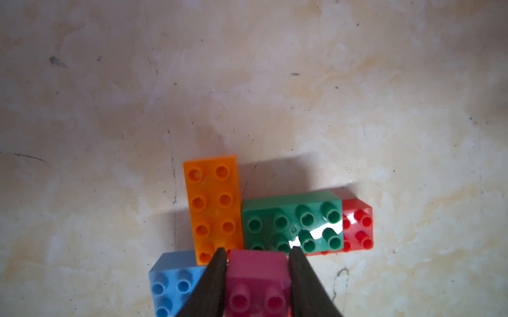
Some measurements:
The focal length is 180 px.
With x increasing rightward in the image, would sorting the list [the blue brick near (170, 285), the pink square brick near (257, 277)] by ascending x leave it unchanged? yes
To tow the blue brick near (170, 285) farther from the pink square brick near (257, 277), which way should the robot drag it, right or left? left
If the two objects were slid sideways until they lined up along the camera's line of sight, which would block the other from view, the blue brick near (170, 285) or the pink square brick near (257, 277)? the pink square brick
